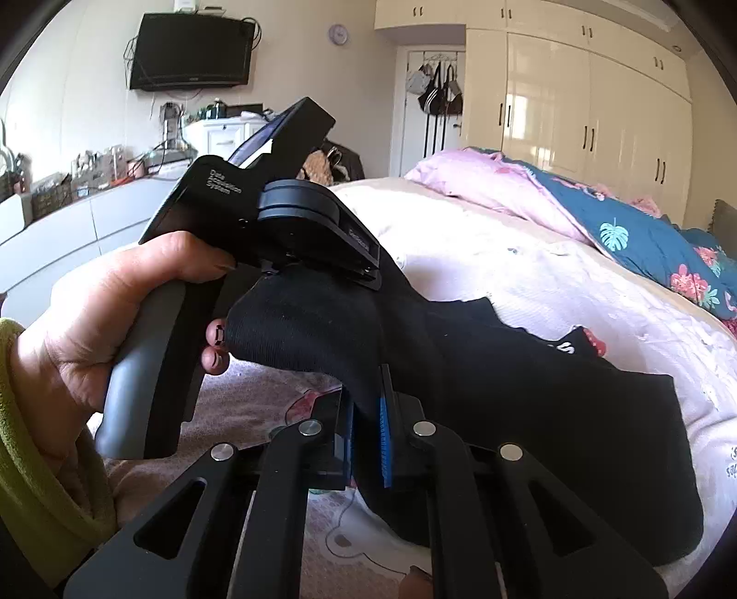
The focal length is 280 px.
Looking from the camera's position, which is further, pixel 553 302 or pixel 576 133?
pixel 576 133

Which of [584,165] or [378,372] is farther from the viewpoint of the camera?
[584,165]

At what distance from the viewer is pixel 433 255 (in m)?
0.446

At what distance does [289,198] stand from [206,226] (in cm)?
3.7

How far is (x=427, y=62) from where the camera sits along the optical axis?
7.833 ft

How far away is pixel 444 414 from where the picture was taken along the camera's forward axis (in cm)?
17.6

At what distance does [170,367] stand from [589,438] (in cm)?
27.3

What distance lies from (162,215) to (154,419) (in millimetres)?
85

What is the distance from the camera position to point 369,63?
2211mm

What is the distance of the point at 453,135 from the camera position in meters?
2.742

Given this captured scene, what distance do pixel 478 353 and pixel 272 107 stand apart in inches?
84.88

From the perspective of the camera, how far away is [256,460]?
67 mm

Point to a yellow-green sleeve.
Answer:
[42, 470]

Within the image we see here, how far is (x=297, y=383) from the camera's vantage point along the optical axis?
0.208 metres

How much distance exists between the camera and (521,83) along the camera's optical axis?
5.396 ft

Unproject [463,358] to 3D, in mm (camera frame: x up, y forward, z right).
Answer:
(-46, 223, 81)

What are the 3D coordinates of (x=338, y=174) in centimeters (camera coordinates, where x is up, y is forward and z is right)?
(98.1, 200.5, -21.3)

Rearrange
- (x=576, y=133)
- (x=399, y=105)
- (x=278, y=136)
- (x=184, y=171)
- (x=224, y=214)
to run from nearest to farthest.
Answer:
(x=224, y=214), (x=278, y=136), (x=184, y=171), (x=576, y=133), (x=399, y=105)
